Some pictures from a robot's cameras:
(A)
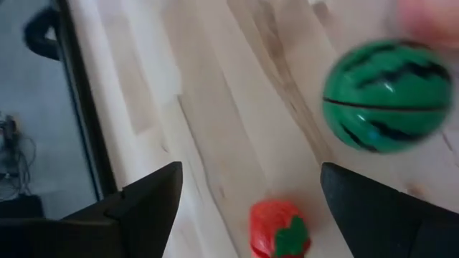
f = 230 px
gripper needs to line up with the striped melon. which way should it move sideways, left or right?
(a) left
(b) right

(b)

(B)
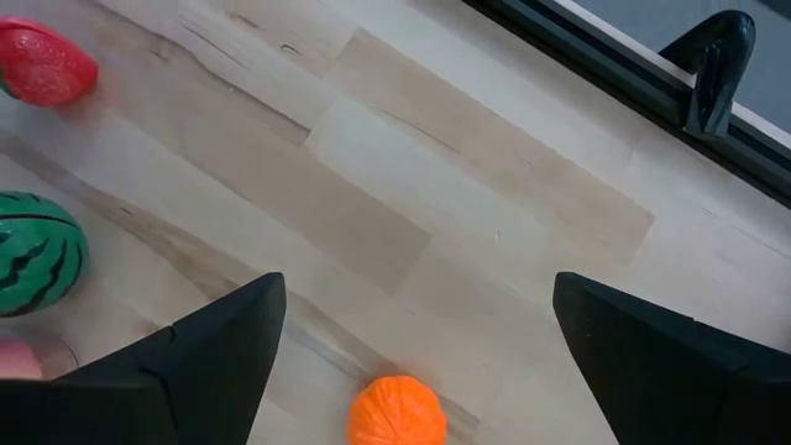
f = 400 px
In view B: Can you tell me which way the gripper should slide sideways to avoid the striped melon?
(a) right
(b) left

(a)

